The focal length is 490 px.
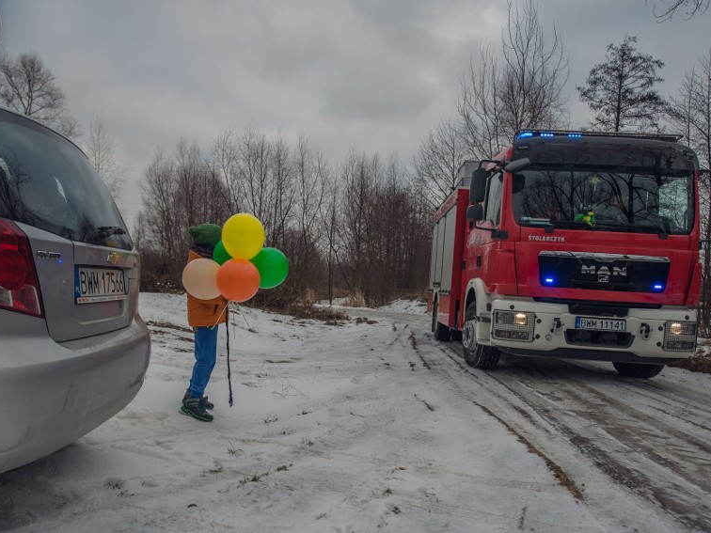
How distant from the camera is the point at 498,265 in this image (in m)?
5.83

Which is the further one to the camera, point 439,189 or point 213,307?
point 439,189

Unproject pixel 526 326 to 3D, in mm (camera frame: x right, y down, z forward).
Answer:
(1992, 701, 5593)

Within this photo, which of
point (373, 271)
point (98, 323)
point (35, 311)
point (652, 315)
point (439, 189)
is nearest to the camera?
point (35, 311)

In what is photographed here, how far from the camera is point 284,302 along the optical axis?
16.0m

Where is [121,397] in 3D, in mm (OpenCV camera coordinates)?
(-1252, 702, 2660)

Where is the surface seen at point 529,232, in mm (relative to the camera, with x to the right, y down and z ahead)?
(2071, -402, 5688)

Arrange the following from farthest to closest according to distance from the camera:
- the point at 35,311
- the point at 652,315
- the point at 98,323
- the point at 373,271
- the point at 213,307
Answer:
the point at 373,271
the point at 652,315
the point at 213,307
the point at 98,323
the point at 35,311

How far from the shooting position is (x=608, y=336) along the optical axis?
18.5 ft

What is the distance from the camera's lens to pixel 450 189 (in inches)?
1022

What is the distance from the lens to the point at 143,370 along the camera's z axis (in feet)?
9.78

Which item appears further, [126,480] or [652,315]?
[652,315]

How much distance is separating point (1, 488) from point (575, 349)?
17.5 feet

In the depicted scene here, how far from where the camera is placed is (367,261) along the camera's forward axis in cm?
3427

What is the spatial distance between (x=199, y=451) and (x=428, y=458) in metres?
1.43

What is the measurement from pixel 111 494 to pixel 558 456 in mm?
2621

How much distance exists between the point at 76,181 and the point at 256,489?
6.15 feet

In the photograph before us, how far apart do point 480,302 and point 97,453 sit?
4.71 meters

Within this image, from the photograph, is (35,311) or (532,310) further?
(532,310)

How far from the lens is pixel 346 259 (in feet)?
115

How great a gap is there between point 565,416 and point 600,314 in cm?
191

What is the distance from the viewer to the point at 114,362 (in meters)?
2.52

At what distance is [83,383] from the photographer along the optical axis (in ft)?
7.21
